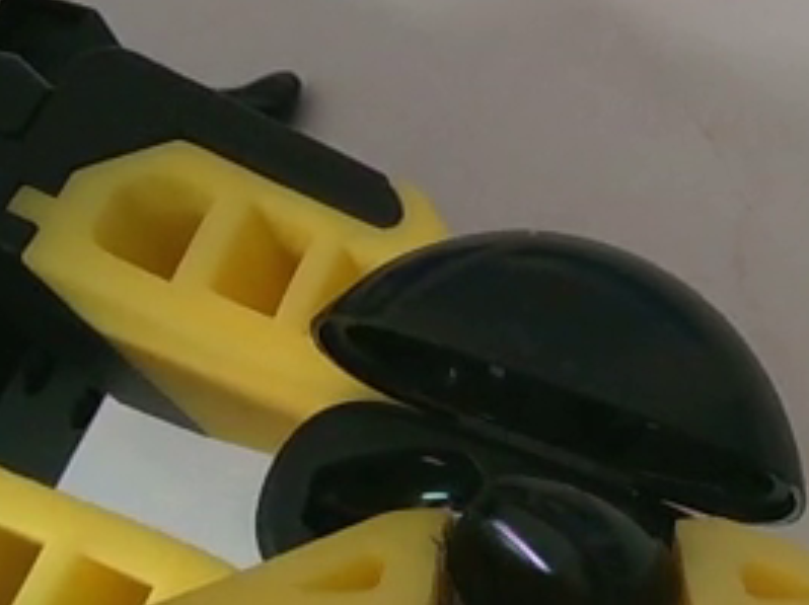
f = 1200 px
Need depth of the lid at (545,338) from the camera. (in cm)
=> That's 10.3cm.
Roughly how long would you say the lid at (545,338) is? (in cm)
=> around 4.0cm
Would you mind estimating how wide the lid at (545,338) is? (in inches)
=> Somewhere near 0.8in.
